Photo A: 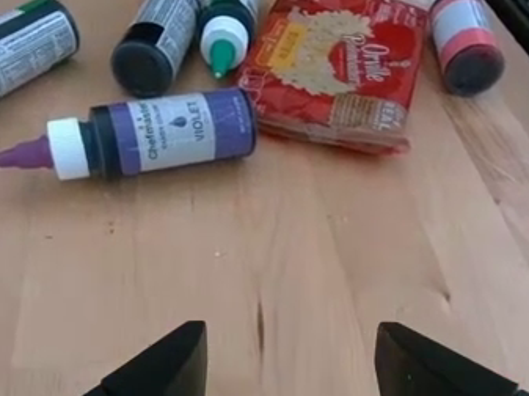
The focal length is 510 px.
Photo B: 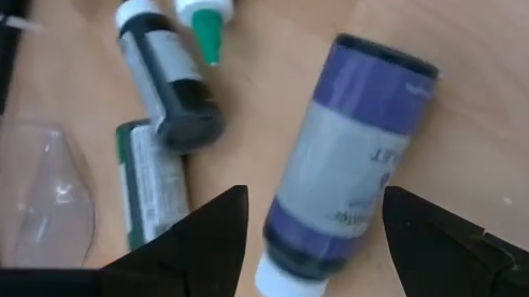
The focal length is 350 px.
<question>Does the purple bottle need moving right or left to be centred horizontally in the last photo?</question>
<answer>left</answer>
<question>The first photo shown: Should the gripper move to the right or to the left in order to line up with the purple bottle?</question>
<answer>left</answer>
